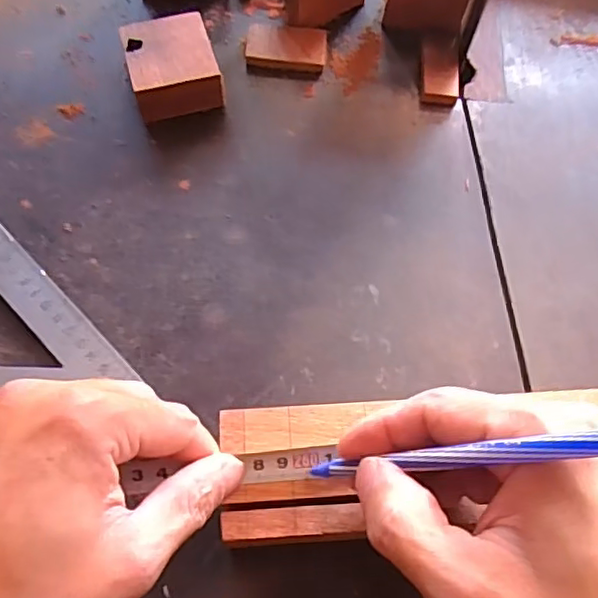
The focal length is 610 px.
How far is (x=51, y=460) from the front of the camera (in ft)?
0.636

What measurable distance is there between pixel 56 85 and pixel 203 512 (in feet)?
1.040

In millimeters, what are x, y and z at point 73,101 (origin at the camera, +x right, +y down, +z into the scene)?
(-151, -133, 411)

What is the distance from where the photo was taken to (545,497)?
0.597ft

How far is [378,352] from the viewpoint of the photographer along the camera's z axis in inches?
13.54

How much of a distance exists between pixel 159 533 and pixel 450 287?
223 millimetres

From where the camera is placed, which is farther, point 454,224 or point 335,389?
point 454,224

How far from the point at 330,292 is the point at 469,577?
200 millimetres

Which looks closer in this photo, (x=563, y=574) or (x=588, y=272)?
(x=563, y=574)

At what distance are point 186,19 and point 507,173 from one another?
23.3 centimetres

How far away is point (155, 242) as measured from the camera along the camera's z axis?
1.206 feet

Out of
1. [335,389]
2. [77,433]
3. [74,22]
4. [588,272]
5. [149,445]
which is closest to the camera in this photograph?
[77,433]

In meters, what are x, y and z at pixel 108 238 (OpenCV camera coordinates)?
(-0.115, -0.036, 0.368)

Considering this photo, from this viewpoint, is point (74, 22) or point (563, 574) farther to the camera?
point (74, 22)

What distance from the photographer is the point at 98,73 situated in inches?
16.61

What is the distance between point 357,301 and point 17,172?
0.227m

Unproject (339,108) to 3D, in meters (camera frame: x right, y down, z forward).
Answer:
(0.027, -0.129, 0.415)

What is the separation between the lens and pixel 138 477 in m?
0.252

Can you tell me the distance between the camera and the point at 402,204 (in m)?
0.385

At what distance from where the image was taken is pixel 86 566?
191mm

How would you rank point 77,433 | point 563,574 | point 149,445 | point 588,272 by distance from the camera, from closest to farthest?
1. point 563,574
2. point 77,433
3. point 149,445
4. point 588,272

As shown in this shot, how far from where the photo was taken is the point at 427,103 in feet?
1.377

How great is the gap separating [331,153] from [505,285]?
0.138 m
